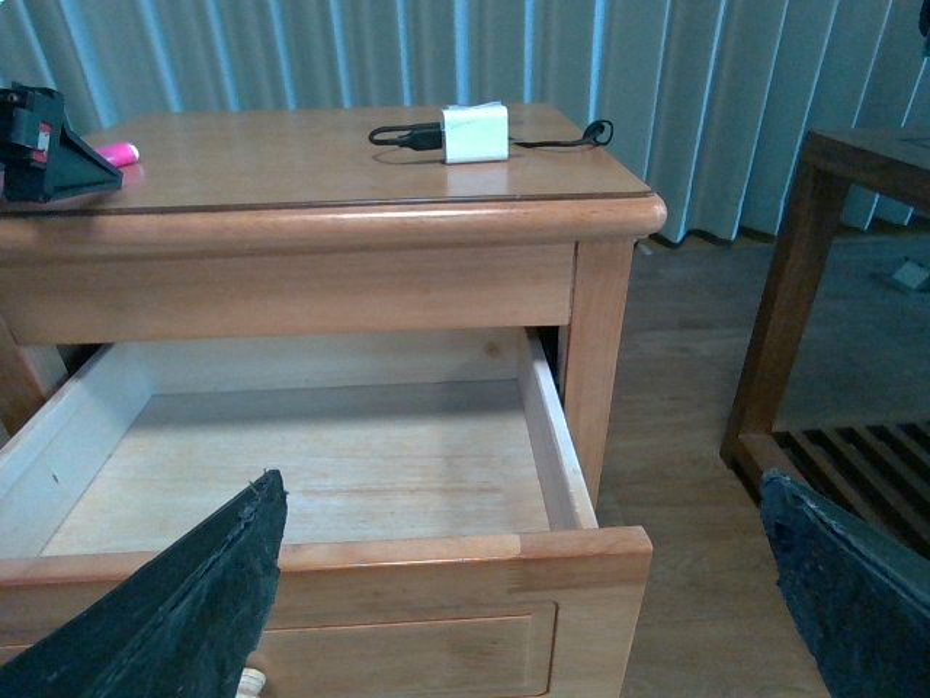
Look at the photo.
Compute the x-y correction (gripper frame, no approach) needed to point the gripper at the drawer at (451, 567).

Aligning the claw with the drawer at (451, 567) in the gripper frame takes 0.6 in left and 5.0 in down.

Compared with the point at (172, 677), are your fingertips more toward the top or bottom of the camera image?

The fingertips are closer to the top edge than the point at (172, 677).

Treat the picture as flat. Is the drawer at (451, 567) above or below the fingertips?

The drawer at (451, 567) appears below the fingertips in the picture.

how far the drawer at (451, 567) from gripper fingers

Distance from the claw tips to the drawer at (451, 567) is estimated at 6.1 in.

